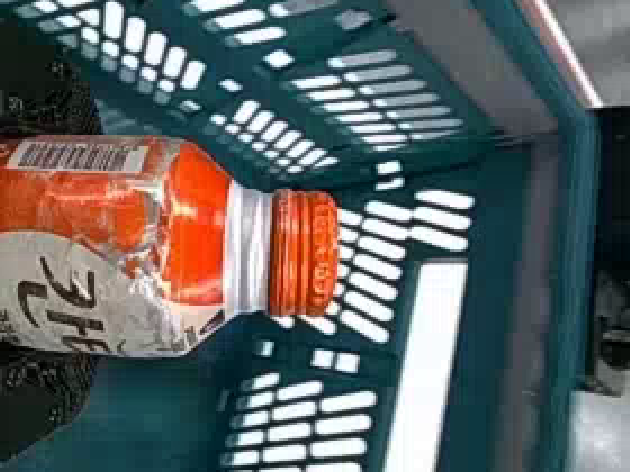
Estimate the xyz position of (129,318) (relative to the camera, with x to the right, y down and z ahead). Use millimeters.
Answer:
(-50, 22, 127)

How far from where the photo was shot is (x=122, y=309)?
126 millimetres

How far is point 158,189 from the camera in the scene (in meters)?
0.126

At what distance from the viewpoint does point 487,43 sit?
22.5cm

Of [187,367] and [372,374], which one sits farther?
[187,367]

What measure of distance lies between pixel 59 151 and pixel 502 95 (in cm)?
21.1

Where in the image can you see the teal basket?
[545, 311]

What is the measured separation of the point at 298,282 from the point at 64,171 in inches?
2.90

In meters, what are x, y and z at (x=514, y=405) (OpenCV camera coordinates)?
(0.094, 0.081, 0.236)

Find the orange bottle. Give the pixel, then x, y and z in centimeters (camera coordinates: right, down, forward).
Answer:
(194,237), at (-3.3, 0.0, 13.2)

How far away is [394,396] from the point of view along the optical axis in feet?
0.943

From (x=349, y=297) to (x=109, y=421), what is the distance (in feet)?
0.612

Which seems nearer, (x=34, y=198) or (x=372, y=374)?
(x=34, y=198)

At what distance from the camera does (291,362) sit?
14.00 inches

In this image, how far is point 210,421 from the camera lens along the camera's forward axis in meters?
0.374

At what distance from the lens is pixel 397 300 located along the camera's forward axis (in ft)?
1.031

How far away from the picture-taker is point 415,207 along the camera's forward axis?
0.332 metres

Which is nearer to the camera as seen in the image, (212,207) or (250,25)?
(212,207)

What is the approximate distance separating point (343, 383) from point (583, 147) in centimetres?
19.4
